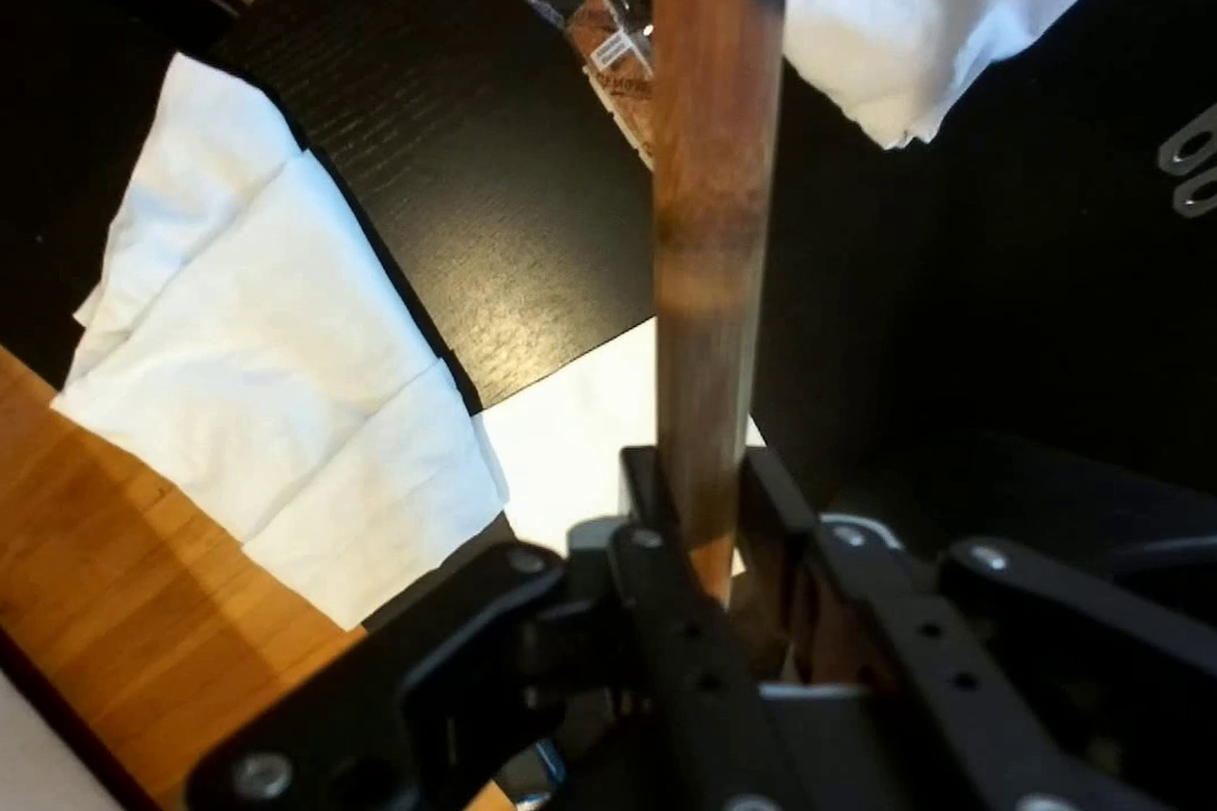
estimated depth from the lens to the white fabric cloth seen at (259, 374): 52.6 centimeters.
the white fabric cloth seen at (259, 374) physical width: 29.0 centimeters.
